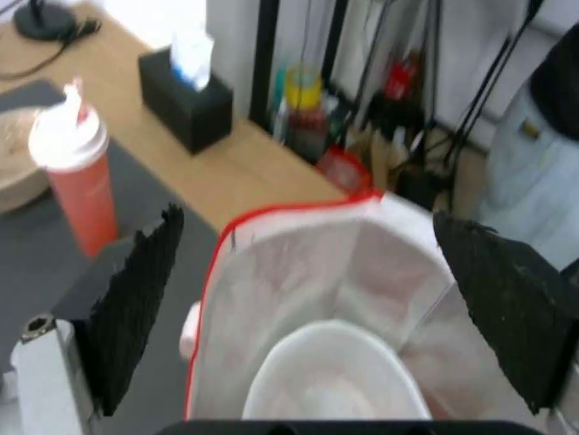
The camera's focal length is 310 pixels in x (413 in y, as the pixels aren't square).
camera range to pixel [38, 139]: 15.3 in
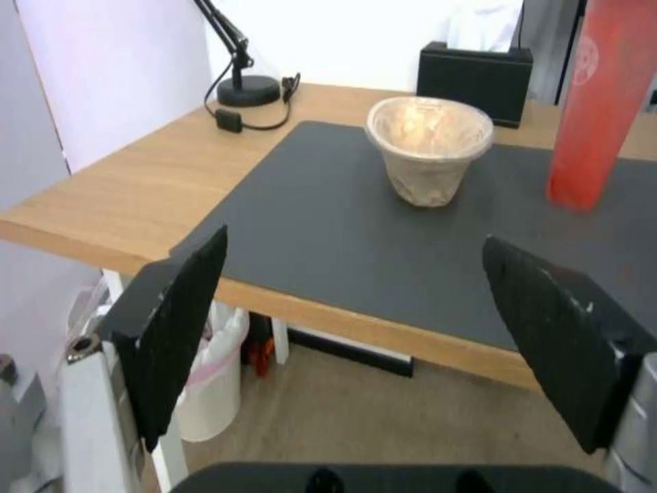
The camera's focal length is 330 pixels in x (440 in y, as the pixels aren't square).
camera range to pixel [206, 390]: 37.7 in
